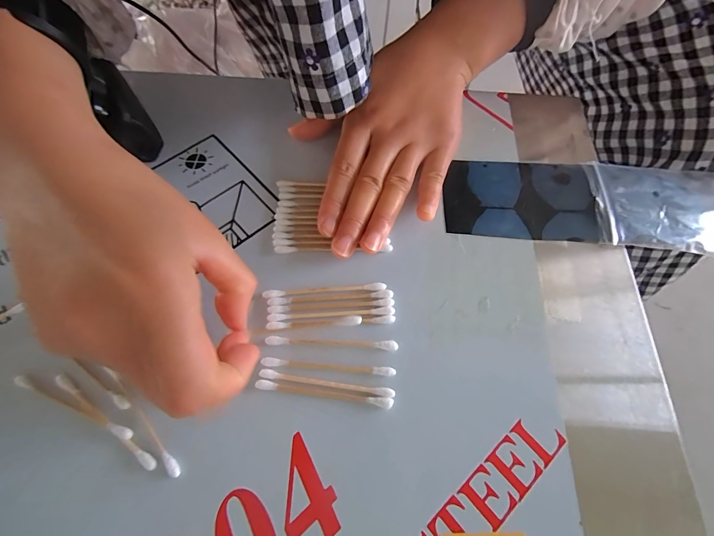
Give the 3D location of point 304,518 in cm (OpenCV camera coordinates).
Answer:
(-2.4, 11.6, 15.4)

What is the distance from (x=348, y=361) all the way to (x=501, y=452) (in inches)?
3.49

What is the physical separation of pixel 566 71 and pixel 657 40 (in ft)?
0.259

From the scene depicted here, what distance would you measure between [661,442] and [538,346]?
0.071 metres

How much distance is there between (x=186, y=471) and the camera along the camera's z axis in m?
0.157

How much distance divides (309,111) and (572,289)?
0.193 meters

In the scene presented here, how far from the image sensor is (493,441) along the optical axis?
0.169 metres

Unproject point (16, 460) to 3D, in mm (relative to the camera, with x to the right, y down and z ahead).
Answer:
(-167, 94, 160)

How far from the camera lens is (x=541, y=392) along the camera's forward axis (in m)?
0.178

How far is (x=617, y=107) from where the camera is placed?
293 mm

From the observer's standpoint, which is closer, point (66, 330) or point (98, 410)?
point (66, 330)

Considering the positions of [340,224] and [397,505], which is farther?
[340,224]

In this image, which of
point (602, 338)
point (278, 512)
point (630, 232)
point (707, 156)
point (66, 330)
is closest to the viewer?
point (66, 330)

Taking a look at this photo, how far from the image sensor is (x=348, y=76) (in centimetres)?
18.1

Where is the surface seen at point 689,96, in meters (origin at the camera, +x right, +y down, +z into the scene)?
(0.242, -0.125, 0.242)

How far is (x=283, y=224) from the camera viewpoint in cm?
21.0

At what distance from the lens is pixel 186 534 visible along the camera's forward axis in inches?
5.89

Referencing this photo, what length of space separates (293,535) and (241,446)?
0.045 m

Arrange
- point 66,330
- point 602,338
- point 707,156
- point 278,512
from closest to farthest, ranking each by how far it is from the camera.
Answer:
point 66,330, point 278,512, point 602,338, point 707,156

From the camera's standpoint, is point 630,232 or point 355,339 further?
point 630,232

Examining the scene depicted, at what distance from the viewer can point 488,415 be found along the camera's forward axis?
17.3cm

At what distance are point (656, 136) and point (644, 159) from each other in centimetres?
2.2

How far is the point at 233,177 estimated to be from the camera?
226 millimetres
